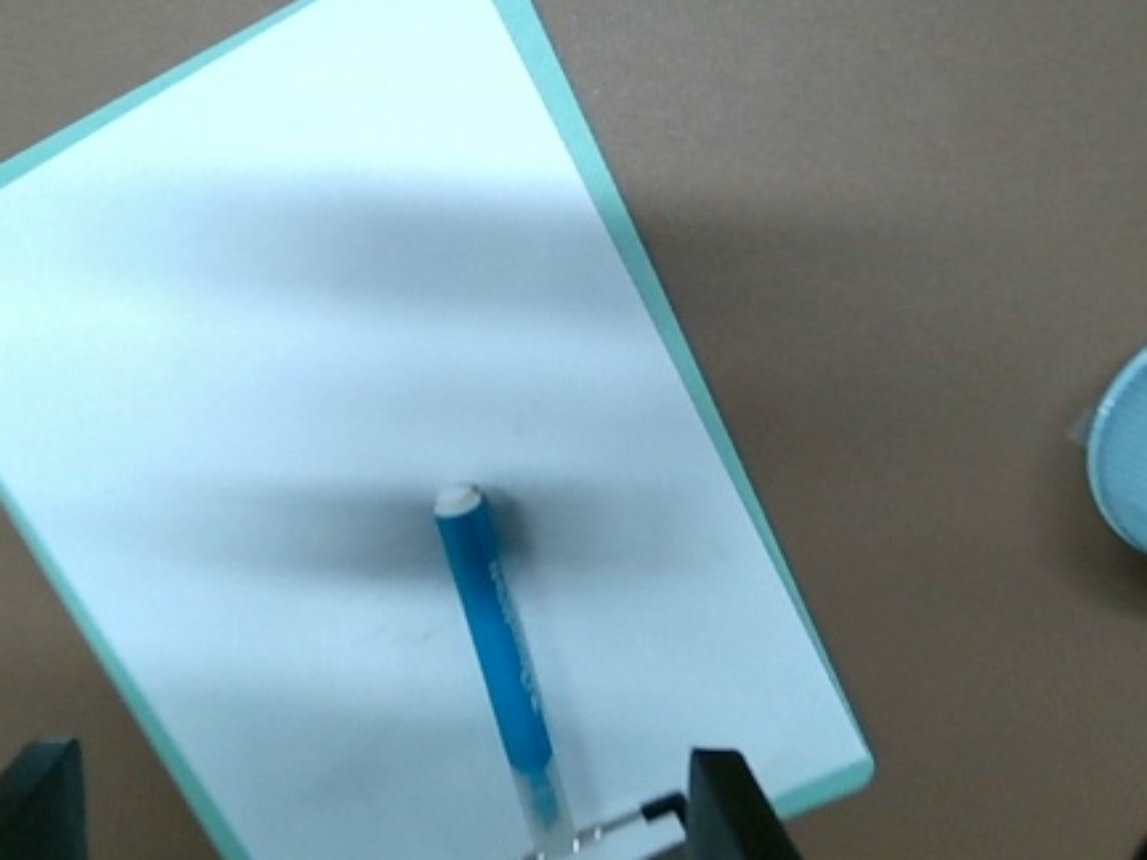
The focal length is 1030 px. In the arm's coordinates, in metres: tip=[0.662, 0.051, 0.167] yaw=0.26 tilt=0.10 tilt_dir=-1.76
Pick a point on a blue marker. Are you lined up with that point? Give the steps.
Blue marker: at (460, 508)
Where the gripper would land: (447, 477)
Error right in the image ≈ 0.004 m
Error up in the image ≈ -0.007 m
Image right, in the arm's axes = (cos(yaw), sin(yaw)) = (cos(0.26), sin(0.26)) = (0.966, 0.257)
Image up, in the arm's axes = (-sin(yaw), cos(yaw)) = (-0.257, 0.966)
Move = error right × image right + error up × image up = 0.004 × (0.966, 0.257) + (-0.007) × (-0.257, 0.966) = (0.006, -0.006) m
Goal = tip + move = (0.662, 0.051) + (0.006, -0.006) = (0.668, 0.045) m
Length of the move = √(0.006² + (-0.006)²) = 0.008 m
Lined up (within 0.02 m)? 0.008 < 0.02, so yes
